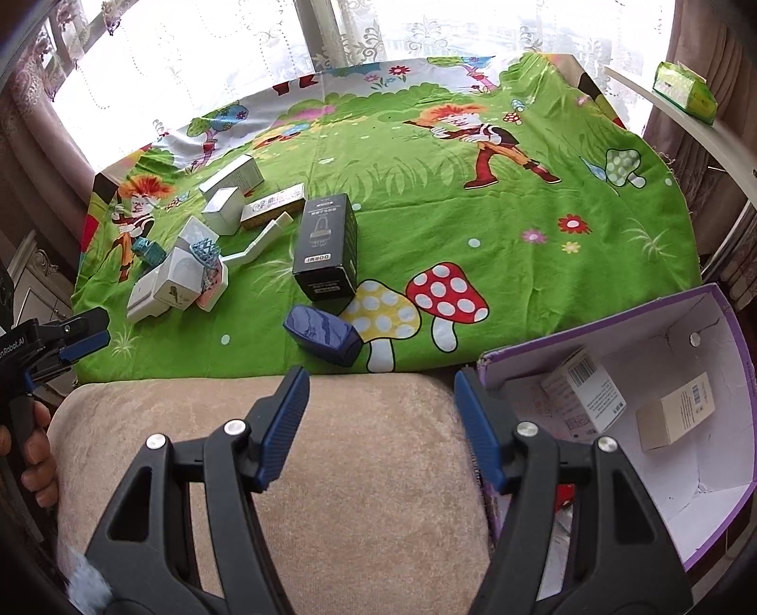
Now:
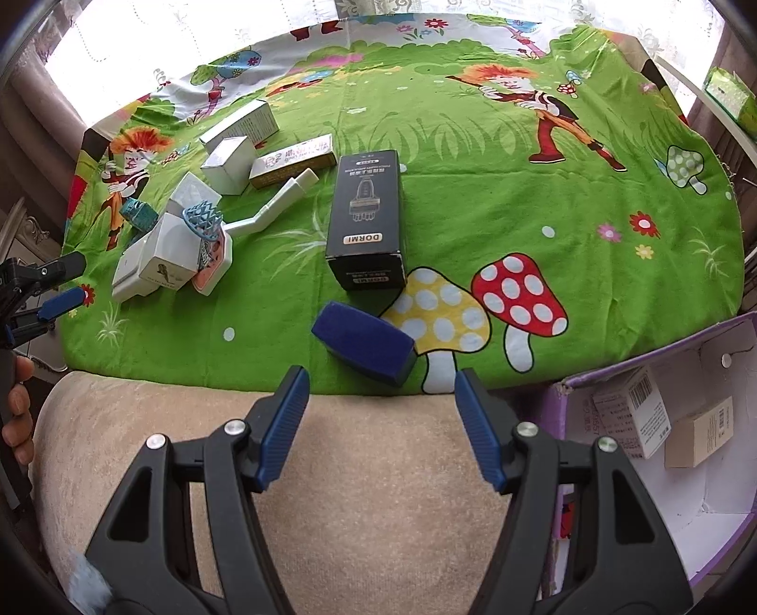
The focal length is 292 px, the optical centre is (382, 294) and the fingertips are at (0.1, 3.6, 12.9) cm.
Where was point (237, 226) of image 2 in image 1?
[232, 258]
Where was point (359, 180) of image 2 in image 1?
[318, 217]
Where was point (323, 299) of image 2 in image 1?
[296, 308]
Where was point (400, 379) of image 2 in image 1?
[351, 361]
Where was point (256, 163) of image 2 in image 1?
[245, 209]
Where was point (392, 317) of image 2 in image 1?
[345, 317]
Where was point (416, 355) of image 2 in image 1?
[362, 343]
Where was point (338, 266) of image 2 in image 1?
[302, 280]
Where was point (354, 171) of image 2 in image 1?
[314, 212]
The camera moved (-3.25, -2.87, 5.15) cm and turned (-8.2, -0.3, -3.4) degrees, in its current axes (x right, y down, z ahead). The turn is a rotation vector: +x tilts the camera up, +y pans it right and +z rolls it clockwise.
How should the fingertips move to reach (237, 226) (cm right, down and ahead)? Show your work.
Same point in image 1: (232, 258)
Lens distortion: large, but it mostly cancels out here
Corrected for the turn = (232, 258) rotated by (8.2, 0.3, 3.4) degrees = (233, 206)
Shift in y = 206 - 226 = -20 px
Pixels from centre = 206 - 294 = -88 px
Depth = (focal length × move down - pixels from centre × move ahead) / shift = (292 × (-2.87) - (-88) × 5.15) / (-20) = (-838.04 - (-453.2)) / (-20) = -384.84 / (-20) = 19.2 cm
Right of the camera ≈ -10.7 cm
Down from the camera ≈ -5.0 cm
From the fingertips = (right, down, depth) - fingertips = (-10.7, -5.0, 19.2) - (0.1, 3.6, 12.9) = (-10.8, -8.6, 6.3) cm
Between the fingers? no
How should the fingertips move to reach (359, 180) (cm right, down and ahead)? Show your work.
Same point in image 1: (318, 217)
Lens distortion: too large to triangulate
Depth ≈ 16.4 cm
Right of the camera ≈ -1.4 cm
Down from the camera ≈ -6.8 cm
From the fingertips = (right, down, depth) - fingertips = (-1.4, -6.8, 16.4) - (0.1, 3.6, 12.9) = (-1.5, -10.4, 3.5) cm
Between the fingers? no
